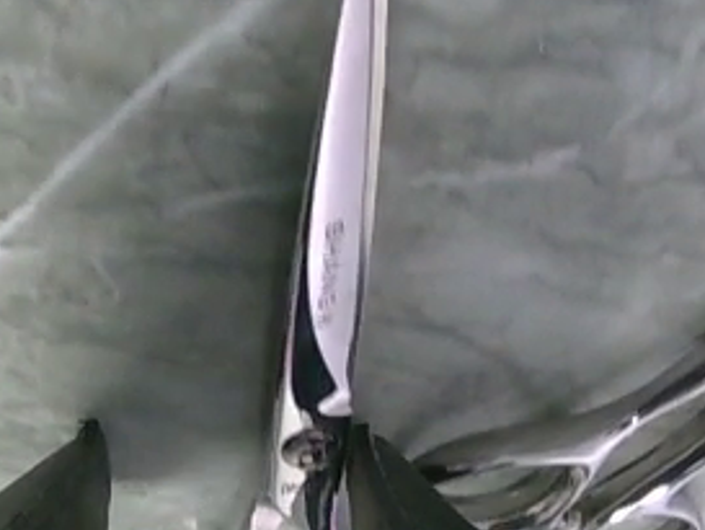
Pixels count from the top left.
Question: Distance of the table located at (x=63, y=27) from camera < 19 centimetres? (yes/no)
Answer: yes

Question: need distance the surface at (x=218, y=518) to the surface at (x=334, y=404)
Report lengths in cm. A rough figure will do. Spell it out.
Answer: four centimetres

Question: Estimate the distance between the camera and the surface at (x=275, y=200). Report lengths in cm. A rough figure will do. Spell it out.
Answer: twelve centimetres

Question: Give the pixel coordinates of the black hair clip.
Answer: not in frame

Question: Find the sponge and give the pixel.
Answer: can't see any sponge

